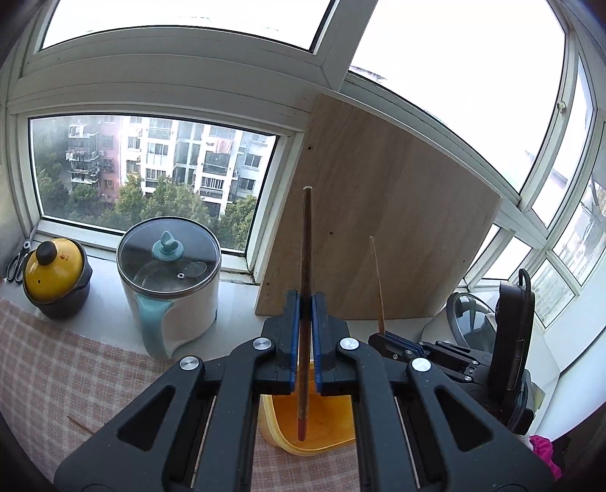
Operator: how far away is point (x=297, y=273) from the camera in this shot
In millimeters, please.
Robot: 416
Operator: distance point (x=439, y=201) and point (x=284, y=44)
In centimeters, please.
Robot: 39.1
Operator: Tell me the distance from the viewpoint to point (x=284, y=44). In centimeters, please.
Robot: 24.4
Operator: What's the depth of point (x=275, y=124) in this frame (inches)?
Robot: 12.4
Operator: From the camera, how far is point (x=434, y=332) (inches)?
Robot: 17.5
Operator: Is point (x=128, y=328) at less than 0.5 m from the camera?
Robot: Yes.
